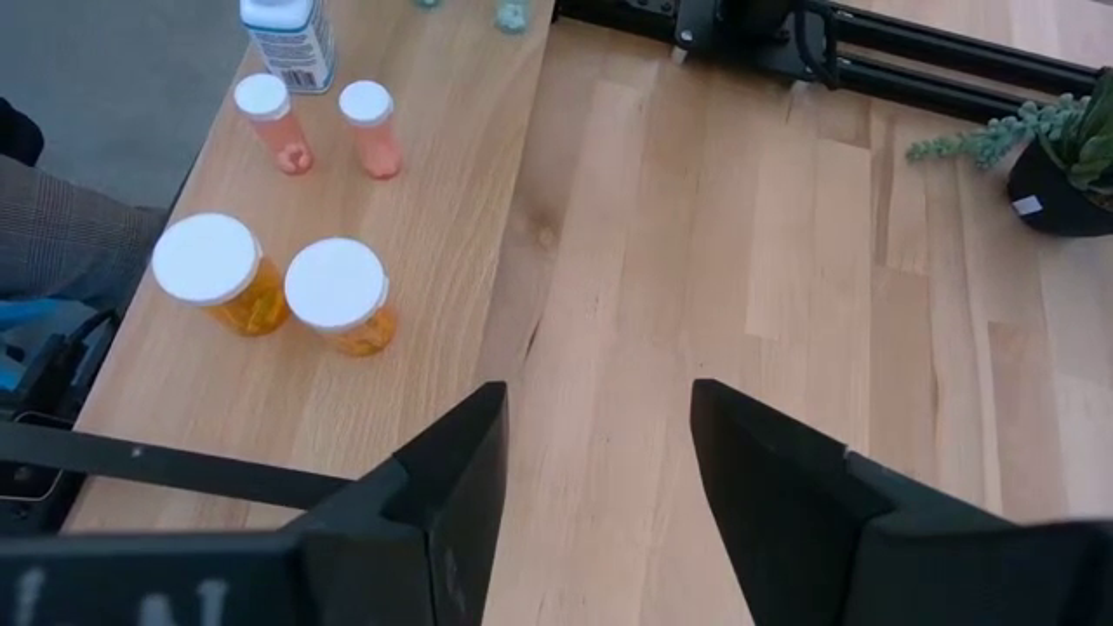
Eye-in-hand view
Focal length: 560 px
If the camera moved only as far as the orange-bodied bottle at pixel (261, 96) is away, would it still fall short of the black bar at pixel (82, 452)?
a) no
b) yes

a) no

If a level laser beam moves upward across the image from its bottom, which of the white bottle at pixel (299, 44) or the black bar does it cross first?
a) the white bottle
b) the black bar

b) the black bar

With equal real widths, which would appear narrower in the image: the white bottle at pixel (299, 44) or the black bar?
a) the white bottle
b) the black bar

a) the white bottle

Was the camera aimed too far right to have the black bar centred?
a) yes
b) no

a) yes

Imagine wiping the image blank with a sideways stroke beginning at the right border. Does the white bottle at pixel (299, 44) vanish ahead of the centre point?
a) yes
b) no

b) no

